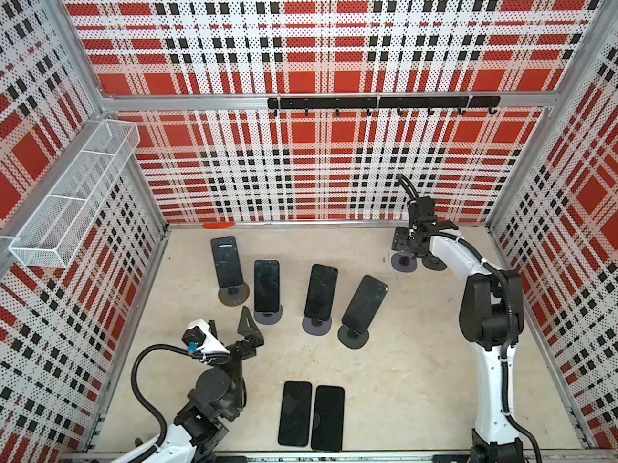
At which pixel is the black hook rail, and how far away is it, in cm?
(305, 104), 89.0 cm
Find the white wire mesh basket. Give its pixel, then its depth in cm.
(47, 234), 69.5 cm
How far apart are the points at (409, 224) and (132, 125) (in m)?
0.74
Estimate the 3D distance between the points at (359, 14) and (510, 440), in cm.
92.6
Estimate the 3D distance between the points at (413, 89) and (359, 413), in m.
0.83
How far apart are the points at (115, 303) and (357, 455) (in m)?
0.77
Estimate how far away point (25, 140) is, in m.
0.69
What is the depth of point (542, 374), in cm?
92.8
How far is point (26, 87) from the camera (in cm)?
69.5
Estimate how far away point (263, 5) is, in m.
0.76
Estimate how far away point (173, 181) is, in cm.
113.9
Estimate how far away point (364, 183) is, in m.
1.17
